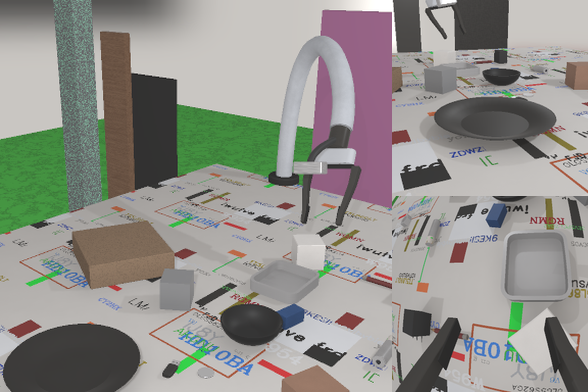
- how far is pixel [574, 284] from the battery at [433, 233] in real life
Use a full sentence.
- The Euclidean distance from the battery at [433, 233] to pixel [574, 284] measures 31.4cm.
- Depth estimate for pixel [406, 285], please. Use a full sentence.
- Relative to the camera, pixel [406, 285] sits at a depth of 30.4cm.
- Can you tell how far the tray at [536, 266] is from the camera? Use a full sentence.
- Measured from the camera, the tray at [536, 266] is 19.8cm away.
